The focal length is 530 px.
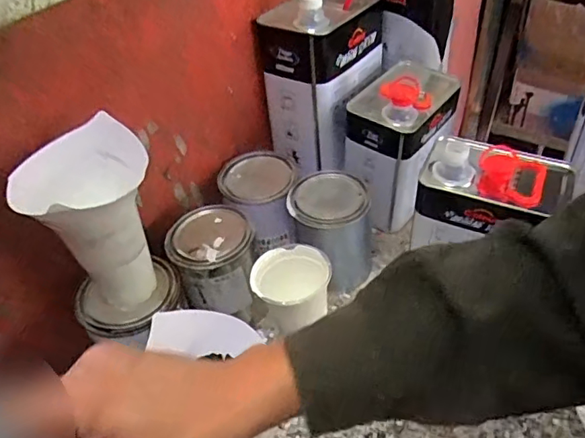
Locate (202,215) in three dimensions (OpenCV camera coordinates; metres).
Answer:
(-0.109, -0.004, 0.662)

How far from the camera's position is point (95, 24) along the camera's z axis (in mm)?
526

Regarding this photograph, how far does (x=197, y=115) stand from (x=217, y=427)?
483 mm

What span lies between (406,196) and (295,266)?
0.24 m

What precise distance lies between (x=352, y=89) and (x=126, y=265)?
0.40m

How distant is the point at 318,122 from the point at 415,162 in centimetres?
14.5

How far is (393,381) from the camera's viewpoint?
0.29 m

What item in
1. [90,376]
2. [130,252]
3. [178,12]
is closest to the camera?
[90,376]

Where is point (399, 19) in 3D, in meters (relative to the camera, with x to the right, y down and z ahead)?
(0.155, -0.290, 0.764)

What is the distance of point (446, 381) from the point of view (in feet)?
0.96

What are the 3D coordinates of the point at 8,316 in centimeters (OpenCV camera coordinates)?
(-27.6, 9.5, 54.0)

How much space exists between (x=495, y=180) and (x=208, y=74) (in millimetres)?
372

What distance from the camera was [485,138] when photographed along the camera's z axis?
1.21 meters

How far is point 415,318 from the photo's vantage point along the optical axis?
0.29m

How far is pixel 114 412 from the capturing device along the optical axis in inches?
10.18

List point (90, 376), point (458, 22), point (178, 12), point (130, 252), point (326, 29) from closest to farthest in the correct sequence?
point (90, 376) → point (130, 252) → point (178, 12) → point (326, 29) → point (458, 22)

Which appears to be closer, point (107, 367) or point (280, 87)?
point (107, 367)

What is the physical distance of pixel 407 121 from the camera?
2.253ft

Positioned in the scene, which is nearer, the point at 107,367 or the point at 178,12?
the point at 107,367

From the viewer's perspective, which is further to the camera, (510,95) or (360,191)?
(510,95)

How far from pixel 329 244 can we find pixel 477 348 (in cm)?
46.4

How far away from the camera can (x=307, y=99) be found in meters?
0.71

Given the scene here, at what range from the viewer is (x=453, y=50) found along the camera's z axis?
1070mm
